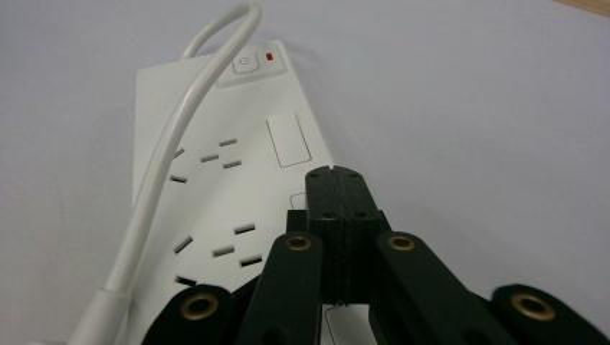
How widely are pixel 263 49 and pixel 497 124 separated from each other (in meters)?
0.135

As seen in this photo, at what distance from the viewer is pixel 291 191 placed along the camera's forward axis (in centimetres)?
12.4

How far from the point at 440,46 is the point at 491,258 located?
147 mm

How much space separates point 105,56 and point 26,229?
5.28 inches

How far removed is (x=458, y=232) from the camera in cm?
13.7

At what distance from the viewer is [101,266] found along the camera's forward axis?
135 mm

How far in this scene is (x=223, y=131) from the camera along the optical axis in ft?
0.475

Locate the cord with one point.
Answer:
(161, 173)

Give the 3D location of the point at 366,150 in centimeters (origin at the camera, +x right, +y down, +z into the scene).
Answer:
(3.3, -1.2, 16.5)

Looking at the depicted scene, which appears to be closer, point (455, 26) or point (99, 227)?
point (99, 227)

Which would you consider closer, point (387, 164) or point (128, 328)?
point (128, 328)

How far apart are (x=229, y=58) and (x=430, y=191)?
0.109 m

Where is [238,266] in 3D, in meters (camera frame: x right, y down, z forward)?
(-0.023, 0.033, 0.108)

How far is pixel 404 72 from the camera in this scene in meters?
0.198

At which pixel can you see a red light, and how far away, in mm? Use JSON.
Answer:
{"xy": [269, 56], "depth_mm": 170}

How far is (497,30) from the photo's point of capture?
0.719 ft

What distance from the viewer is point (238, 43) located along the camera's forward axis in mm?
133

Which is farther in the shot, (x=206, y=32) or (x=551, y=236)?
(x=206, y=32)

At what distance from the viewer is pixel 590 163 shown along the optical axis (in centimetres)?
15.4

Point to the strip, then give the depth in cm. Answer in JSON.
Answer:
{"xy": [216, 178], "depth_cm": 12.9}
